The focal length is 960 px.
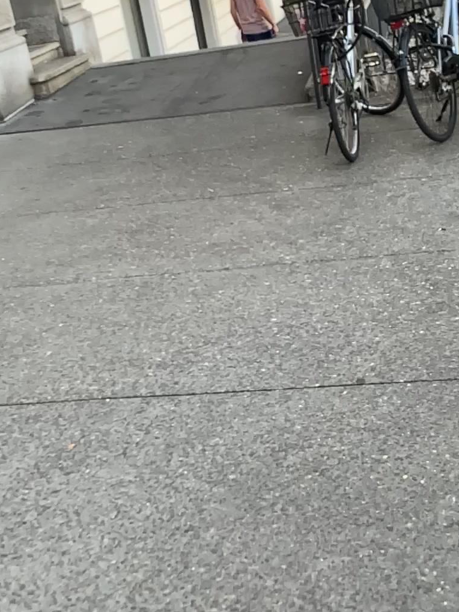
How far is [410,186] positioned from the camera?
188 inches

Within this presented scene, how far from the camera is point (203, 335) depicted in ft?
11.5

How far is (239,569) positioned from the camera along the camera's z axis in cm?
225

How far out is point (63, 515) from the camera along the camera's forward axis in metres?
2.56

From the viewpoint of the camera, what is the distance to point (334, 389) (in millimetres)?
2965

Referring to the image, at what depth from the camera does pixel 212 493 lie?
8.36 feet

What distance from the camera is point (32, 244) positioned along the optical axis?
487cm

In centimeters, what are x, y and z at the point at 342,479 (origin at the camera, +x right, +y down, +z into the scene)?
(30, 45, 251)

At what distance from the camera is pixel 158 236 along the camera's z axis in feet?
15.3

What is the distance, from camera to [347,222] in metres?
4.42

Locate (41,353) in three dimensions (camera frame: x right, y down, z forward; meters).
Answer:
(-0.70, 0.17, 3.60)
